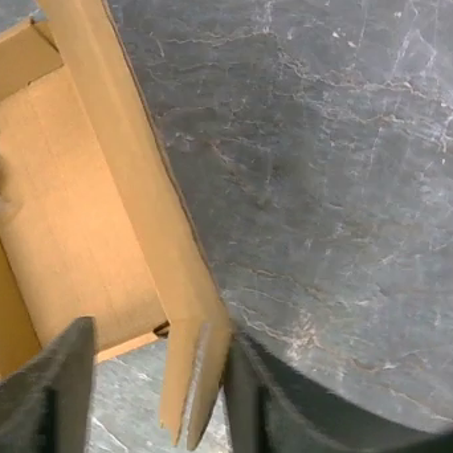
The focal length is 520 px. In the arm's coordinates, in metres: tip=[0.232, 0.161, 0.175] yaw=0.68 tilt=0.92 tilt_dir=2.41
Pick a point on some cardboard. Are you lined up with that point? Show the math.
Cardboard: at (100, 244)
Spot straight below the gripper: (213, 301)
Error right in the picture ≈ -0.069 m
Error up in the picture ≈ 0.036 m
Picture right, in the arm's axes = (cos(yaw), sin(yaw)) = (cos(0.68), sin(0.68)) = (0.778, 0.629)
Picture up, in the arm's axes = (-sin(yaw), cos(yaw)) = (-0.629, 0.778)
Move = error right × picture right + error up × picture up = -0.069 × (0.778, 0.629) + 0.036 × (-0.629, 0.778) = (-0.076, -0.015) m
Goal = tip + move = (0.232, 0.161) + (-0.076, -0.015) = (0.156, 0.146) m
Length of the move = √((-0.076)² + (-0.015)²) = 0.077 m
Lined up (within 0.02 m)? 0.077 ≥ 0.02, so no
